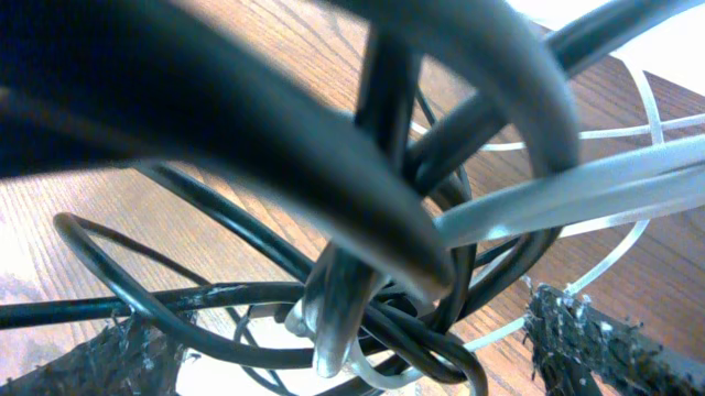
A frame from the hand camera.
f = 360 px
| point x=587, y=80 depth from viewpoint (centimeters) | 33.0 |
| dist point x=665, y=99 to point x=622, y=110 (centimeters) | 3.6 |
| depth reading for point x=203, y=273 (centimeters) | 32.6 |
